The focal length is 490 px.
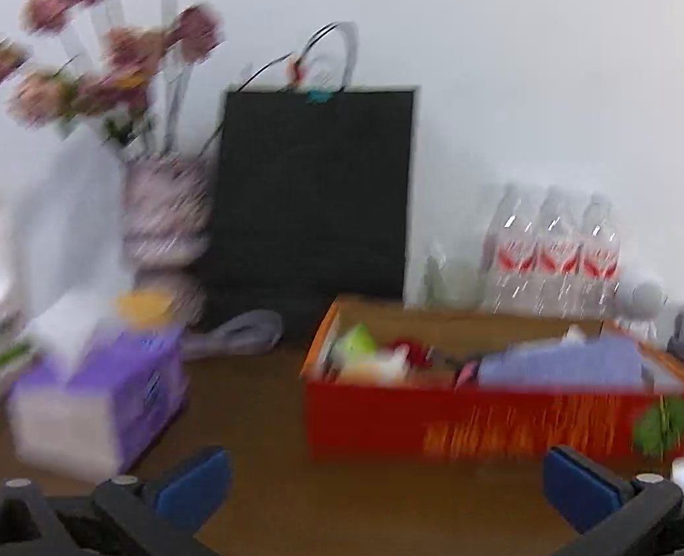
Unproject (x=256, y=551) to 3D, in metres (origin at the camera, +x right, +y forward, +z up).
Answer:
(-0.052, 0.248, -0.154)

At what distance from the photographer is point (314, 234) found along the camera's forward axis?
61.8 centimetres

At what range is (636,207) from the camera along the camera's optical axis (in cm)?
64.4

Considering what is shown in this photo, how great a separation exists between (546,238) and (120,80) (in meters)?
0.56

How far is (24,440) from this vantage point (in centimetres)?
30.0

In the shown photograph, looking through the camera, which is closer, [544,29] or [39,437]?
[39,437]

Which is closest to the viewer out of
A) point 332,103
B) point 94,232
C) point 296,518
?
point 296,518

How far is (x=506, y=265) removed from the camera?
0.62 m

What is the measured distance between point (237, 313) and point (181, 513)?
0.53 meters

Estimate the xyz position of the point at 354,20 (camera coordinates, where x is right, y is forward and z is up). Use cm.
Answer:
(1.1, 69.0, 40.2)

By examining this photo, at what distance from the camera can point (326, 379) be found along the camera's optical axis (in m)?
0.33

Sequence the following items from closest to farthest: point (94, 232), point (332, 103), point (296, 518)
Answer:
point (296, 518), point (332, 103), point (94, 232)

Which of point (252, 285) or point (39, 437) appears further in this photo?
point (252, 285)

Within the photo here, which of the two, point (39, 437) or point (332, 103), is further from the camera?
point (332, 103)

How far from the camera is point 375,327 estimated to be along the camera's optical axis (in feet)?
1.80

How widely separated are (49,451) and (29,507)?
0.947 ft

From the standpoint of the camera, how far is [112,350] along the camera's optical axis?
0.36 meters

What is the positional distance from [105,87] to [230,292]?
0.31m

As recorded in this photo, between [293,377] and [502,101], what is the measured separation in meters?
0.49

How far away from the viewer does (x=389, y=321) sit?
21.53 inches

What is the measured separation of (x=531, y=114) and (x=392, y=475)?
561 millimetres

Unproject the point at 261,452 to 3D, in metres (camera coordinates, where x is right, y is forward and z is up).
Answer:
(-0.063, 0.356, -0.132)

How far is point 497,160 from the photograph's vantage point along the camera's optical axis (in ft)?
2.22
